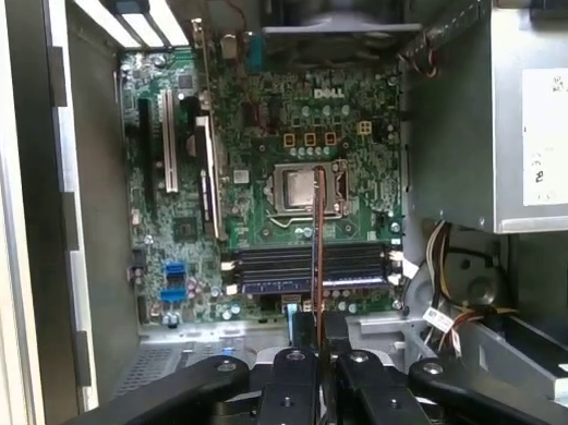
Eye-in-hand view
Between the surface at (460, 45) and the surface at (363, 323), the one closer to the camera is the surface at (460, 45).
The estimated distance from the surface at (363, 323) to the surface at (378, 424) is 34.1 centimeters.
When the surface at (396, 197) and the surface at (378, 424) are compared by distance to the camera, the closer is the surface at (378, 424).
